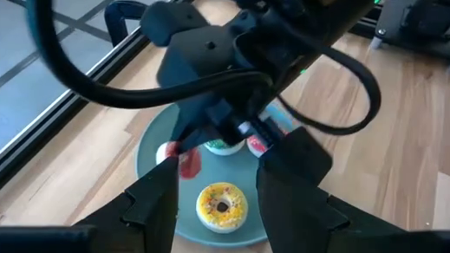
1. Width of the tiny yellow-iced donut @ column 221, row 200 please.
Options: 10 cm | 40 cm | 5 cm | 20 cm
5 cm
